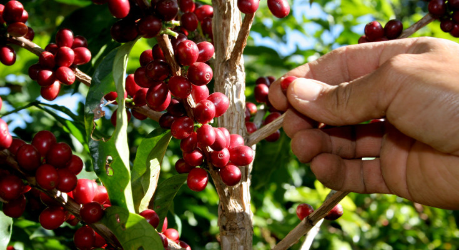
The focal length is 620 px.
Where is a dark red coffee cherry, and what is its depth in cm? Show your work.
Pixel: (28, 157)
Endpoints: (23, 145), (34, 170)
Size in pixels = sqrt((34 - 23)**2 + (170 - 145)**2) = 27 px
Real size ~ 1.5 cm
Depth = focal length * real size / size in pixels = 620 * 1.5 / 27 = 34.4 cm
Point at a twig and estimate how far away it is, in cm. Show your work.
Pixel: (39, 52)
Endpoints: (7, 37), (90, 81)
Size in pixels = sqrt((90 - 7)**2 + (81 - 37)**2) = 94 px
Real size ~ 6.3 cm
Depth = focal length * real size / size in pixels = 620 * 6.3 / 94 = 41.6 cm
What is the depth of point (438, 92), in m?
0.360
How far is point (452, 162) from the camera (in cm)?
39.4
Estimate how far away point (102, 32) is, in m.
0.511
